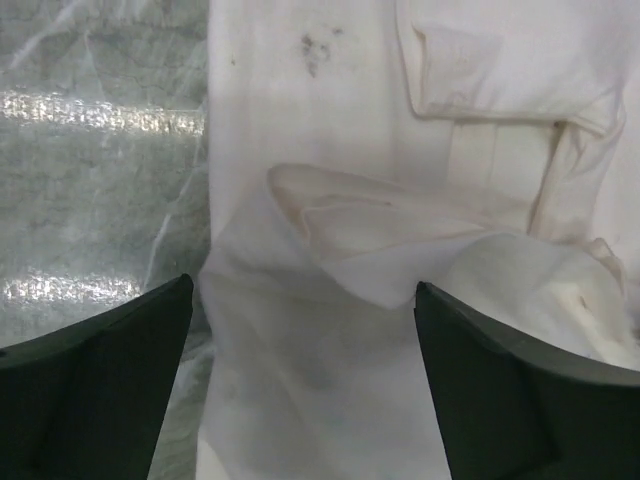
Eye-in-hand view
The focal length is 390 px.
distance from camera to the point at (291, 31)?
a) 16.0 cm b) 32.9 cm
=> a) 16.0 cm
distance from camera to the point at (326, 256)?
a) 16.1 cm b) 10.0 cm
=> a) 16.1 cm
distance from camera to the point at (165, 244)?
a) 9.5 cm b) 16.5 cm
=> b) 16.5 cm
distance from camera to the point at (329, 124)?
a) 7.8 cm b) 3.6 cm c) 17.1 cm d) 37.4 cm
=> c) 17.1 cm
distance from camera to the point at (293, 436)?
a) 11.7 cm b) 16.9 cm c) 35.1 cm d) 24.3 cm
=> b) 16.9 cm
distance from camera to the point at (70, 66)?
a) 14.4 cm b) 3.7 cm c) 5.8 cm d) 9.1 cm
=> a) 14.4 cm
